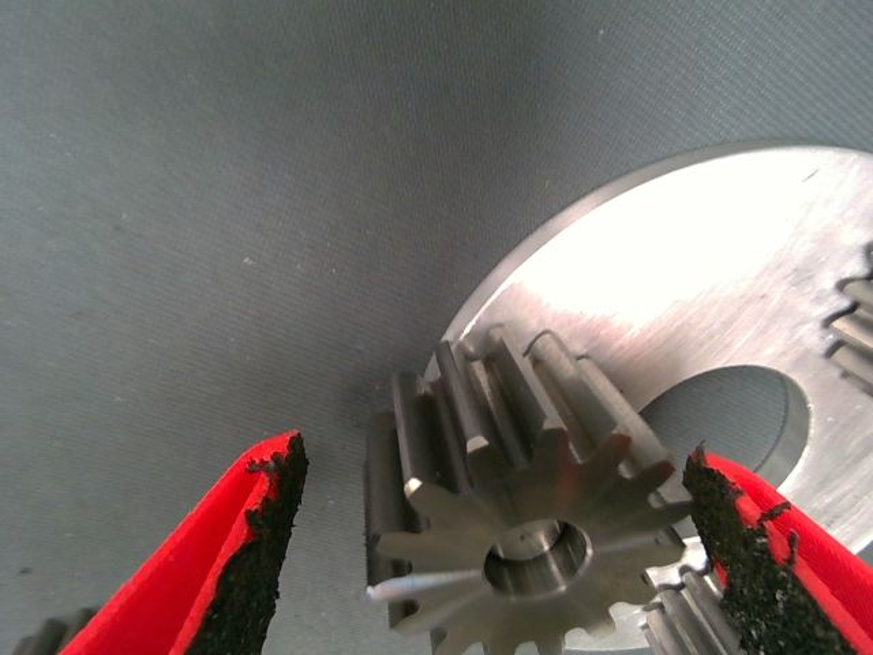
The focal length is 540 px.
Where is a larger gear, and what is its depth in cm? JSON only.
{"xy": [523, 511], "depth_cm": 7.6}
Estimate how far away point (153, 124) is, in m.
0.081
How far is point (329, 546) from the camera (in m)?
0.127
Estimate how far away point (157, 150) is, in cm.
8.3
